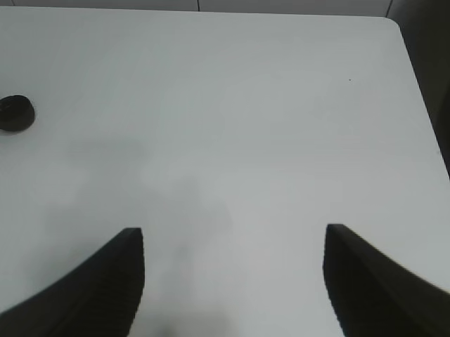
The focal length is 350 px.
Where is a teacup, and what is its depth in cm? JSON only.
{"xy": [15, 113], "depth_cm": 42.7}
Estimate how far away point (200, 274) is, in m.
0.34
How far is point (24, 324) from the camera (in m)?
0.07
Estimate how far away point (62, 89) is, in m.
0.48
